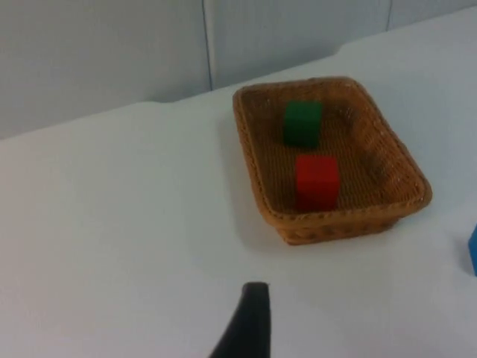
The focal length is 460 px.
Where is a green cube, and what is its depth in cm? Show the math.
Location: (302, 123)
Opposite edges: (300, 146), (304, 101)
Apparent span = sqrt((304 - 300)^2 + (146 - 101)^2) = 45 px
Actual span: about 6.3 cm
Distance from the camera = focal length * actual span / apparent span = 460 * 6.3 / 45 = 64.4 cm
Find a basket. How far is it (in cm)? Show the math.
Location: (384, 188)
Opposite edges: (249, 174), (397, 138)
Apparent span = sqrt((397 - 249)^2 + (174 - 138)^2) = 152 px
Actual span: about 19.7 cm
Distance from the camera = focal length * actual span / apparent span = 460 * 19.7 / 152 = 59.6 cm
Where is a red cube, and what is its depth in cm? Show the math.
Location: (317, 174)
Opposite edges: (295, 182), (339, 182)
Apparent span = 339 - 295 = 44 px
Actual span: about 5.0 cm
Distance from the camera = focal length * actual span / apparent span = 460 * 5.0 / 44 = 52.3 cm
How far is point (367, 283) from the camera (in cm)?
50.0
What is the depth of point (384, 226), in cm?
53.5
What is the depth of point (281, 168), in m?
0.63
